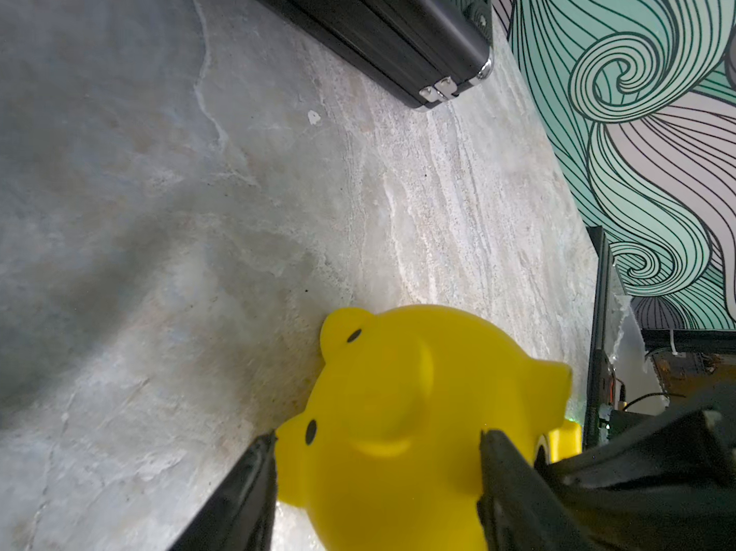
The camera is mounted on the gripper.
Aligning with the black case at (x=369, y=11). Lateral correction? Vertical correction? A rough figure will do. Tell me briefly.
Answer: It needs 0 cm left and 11 cm up.
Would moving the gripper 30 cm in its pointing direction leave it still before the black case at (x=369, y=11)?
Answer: no
